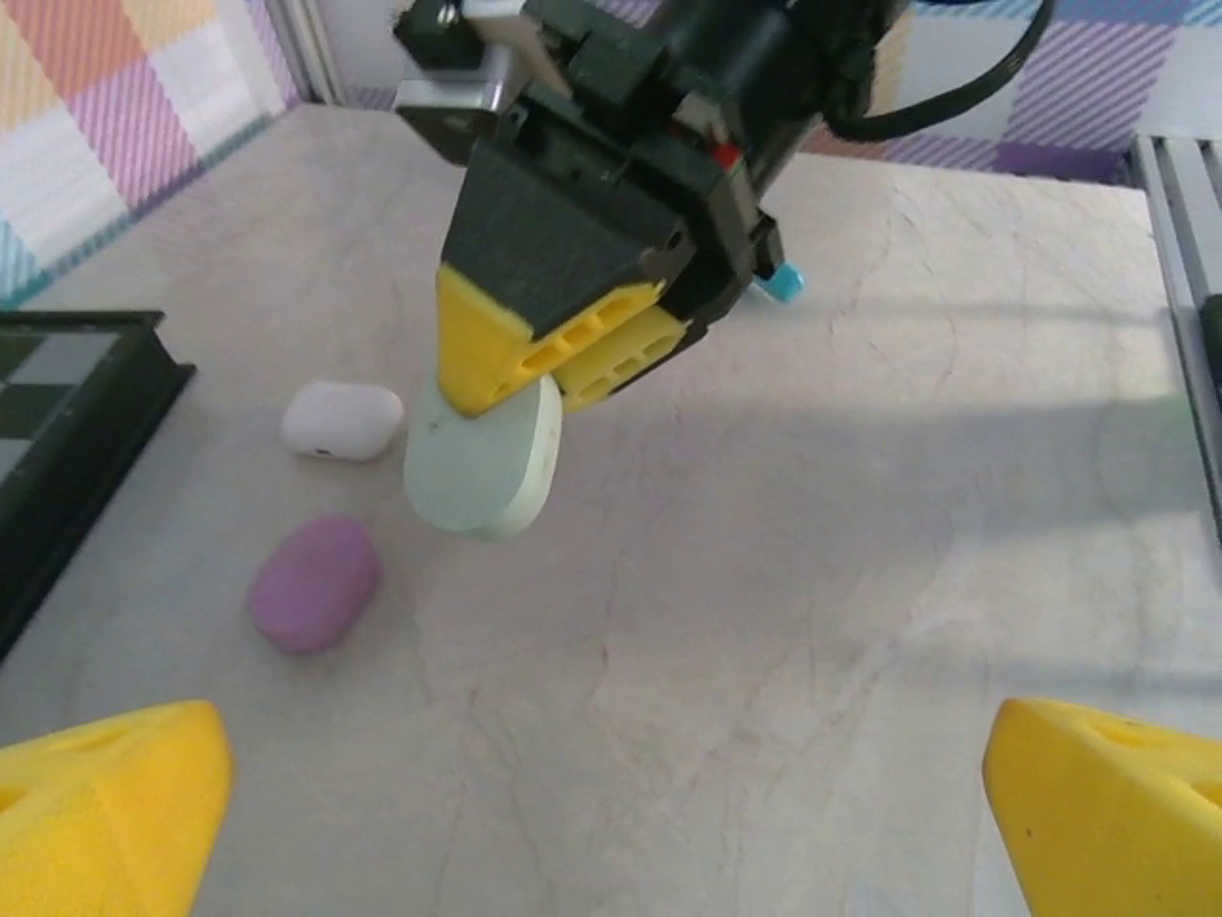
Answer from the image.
If this photo were flipped left-to-right, on which side would the lilac case @ column 316, row 583 appear, right or left?
A: left
B: right
B
Which way should the lilac case @ column 316, row 583 slide to get closer to the centre of the photo, right or left?
A: left
B: right
B
